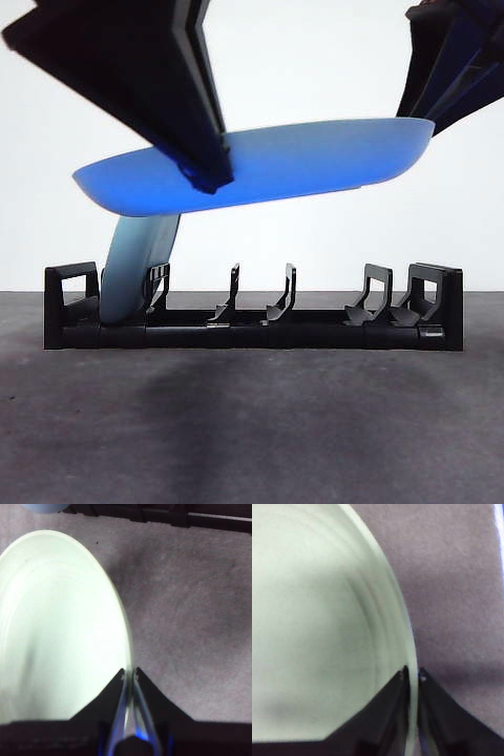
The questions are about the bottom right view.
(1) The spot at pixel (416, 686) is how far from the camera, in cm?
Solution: 12 centimeters
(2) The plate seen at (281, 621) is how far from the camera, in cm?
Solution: 18 centimeters
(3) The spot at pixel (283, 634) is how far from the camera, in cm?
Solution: 18 centimeters
